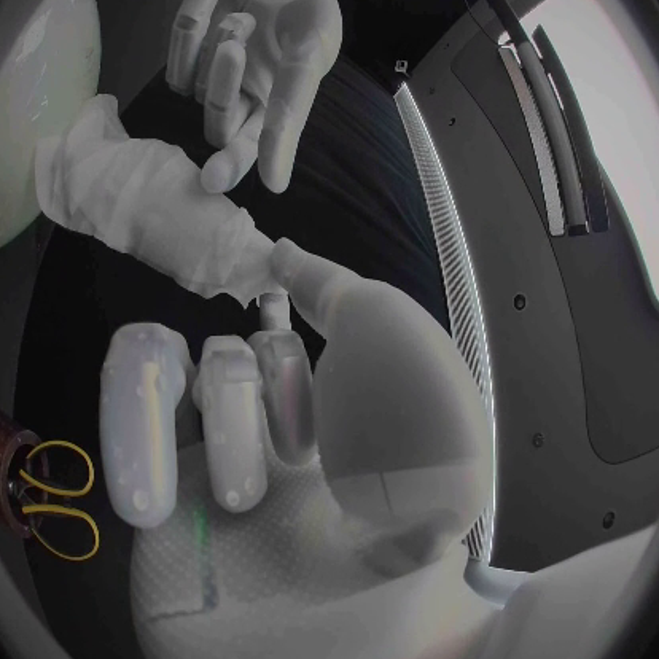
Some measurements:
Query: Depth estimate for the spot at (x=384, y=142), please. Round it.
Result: approximately 1.4 m
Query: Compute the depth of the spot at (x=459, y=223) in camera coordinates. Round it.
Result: approximately 1.4 m
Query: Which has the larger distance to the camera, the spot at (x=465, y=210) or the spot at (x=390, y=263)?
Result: the spot at (x=465, y=210)
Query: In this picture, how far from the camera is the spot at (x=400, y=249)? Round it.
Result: approximately 1.2 m
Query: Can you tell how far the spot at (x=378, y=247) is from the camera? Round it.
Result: approximately 1.0 m
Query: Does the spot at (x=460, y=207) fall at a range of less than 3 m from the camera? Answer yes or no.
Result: yes
